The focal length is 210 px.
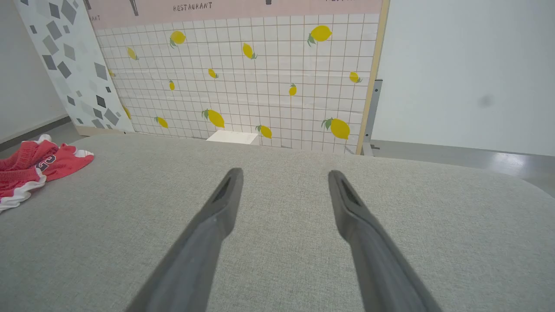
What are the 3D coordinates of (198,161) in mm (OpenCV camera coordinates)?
(-153, 13, 416)

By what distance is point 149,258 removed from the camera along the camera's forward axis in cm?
24.3

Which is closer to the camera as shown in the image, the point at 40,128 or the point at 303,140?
the point at 303,140

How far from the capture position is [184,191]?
337 millimetres

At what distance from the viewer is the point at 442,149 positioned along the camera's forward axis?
3.281 feet

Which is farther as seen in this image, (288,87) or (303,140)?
(303,140)

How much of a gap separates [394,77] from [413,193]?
2.473 feet

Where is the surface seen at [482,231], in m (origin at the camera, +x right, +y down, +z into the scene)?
(0.257, 0.097, 0.261)

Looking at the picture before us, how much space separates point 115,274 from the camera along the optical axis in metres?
0.229

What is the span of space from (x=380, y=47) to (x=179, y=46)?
787mm

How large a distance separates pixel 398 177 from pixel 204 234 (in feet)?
1.199

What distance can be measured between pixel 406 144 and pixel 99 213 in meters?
1.153

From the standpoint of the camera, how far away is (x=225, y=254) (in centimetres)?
24.4

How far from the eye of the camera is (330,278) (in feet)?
0.714

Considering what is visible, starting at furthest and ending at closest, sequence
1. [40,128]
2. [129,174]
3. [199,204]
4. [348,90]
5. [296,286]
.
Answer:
1. [40,128]
2. [348,90]
3. [129,174]
4. [199,204]
5. [296,286]

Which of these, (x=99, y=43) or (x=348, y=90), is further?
(x=99, y=43)

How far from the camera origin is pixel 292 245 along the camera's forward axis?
9.87 inches

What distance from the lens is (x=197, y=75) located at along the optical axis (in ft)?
3.097

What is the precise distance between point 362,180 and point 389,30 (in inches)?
30.16

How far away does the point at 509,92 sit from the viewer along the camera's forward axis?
81.2cm

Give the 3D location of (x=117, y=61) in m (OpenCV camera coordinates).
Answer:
(-0.780, -0.453, 1.018)

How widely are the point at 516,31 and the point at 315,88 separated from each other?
2.415ft

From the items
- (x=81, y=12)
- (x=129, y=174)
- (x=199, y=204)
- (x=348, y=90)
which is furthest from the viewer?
(x=81, y=12)
